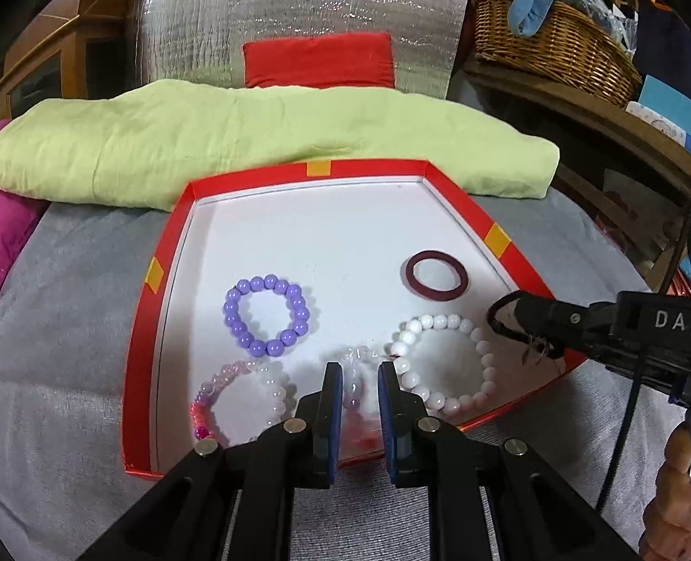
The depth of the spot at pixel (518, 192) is 14.1 inches.
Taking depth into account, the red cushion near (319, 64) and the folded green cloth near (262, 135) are 21.1 inches apart.
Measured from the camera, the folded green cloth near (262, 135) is 10.4 inches away.
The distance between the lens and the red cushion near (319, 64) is 23.5 inches.
